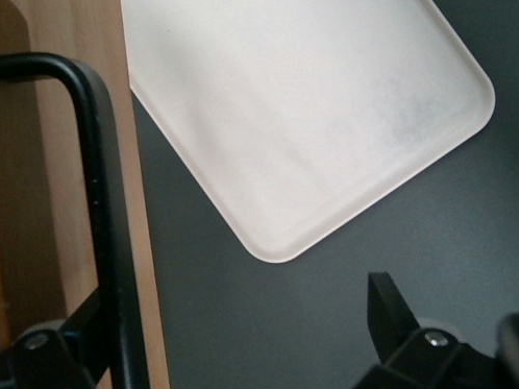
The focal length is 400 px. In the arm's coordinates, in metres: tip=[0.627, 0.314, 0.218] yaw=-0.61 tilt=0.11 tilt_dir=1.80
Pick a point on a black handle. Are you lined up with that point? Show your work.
Black handle: at (99, 194)
Spot straight below the gripper: (282, 185)
Error right in the picture ≈ -0.036 m
Error up in the picture ≈ 0.041 m, after correcting for the viewing angle (in raw pixels, the point is below the landing spot)
Picture right, in the arm's axes = (cos(yaw), sin(yaw)) = (cos(-0.61), sin(-0.61)) = (0.820, -0.573)
Picture up, in the arm's axes = (-sin(yaw), cos(yaw)) = (0.573, 0.820)
Move = error right · picture right + error up · picture up = -0.036 · (0.820, -0.573) + 0.041 · (0.573, 0.820) = (-0.006, 0.054) m
Target = tip + move = (0.627, 0.314) + (-0.006, 0.054) = (0.621, 0.368) m
Length of the move = √((-0.006)² + 0.054²) = 0.054 m
Lined up (within 0.02 m)? 0.054 ≥ 0.02, so no
